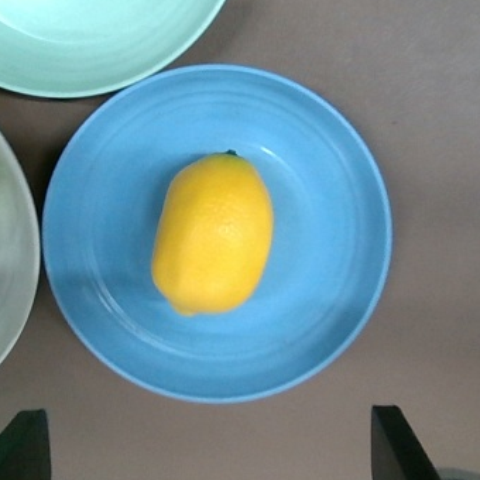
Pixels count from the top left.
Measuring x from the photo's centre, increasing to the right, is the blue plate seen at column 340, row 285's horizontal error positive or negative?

positive

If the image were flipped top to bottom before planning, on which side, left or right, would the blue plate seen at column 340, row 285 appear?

right

